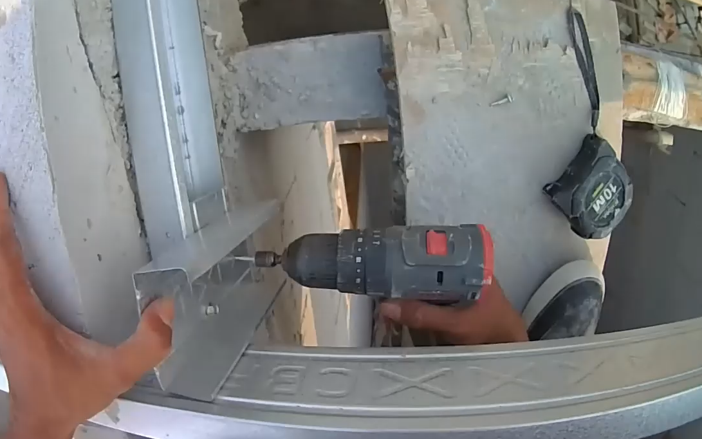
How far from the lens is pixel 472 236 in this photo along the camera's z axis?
0.265 meters

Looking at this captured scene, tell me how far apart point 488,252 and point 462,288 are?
0.098 feet

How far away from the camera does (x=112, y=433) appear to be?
20.3cm

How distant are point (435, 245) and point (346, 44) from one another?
241 mm

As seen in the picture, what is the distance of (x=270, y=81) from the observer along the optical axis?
0.403 m

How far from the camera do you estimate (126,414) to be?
0.190 metres

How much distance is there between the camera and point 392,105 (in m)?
0.366

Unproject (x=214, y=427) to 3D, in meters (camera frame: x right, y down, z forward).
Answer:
(-0.068, 0.112, 0.182)

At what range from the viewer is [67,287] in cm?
17.9

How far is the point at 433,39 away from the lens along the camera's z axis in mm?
310

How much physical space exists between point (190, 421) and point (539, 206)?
1.172 ft

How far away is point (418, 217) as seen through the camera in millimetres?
377

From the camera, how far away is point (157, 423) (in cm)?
18.7

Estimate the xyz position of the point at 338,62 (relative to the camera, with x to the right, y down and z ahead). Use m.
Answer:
(-0.006, -0.163, 0.394)

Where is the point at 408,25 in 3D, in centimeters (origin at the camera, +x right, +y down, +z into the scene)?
(5.7, -16.0, 30.4)

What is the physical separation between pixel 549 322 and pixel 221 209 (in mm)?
352

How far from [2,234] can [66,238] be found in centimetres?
3.9

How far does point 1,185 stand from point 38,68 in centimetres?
7.3
